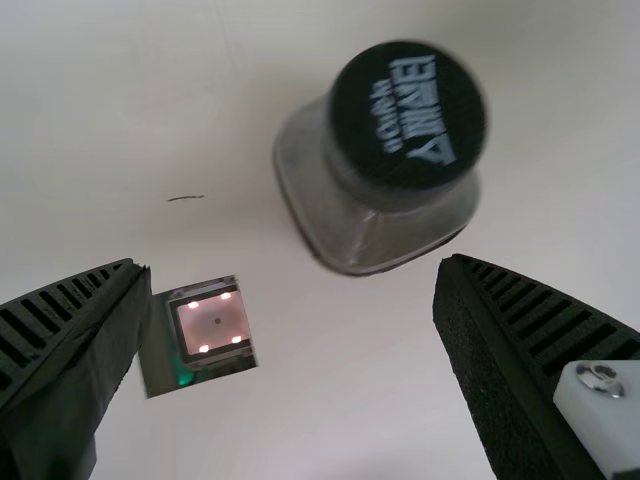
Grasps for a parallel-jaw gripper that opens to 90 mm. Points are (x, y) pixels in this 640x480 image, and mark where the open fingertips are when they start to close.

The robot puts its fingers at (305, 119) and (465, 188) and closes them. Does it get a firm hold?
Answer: Yes

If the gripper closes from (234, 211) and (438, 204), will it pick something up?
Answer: No

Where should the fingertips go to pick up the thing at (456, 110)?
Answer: [[307, 97], [469, 197]]

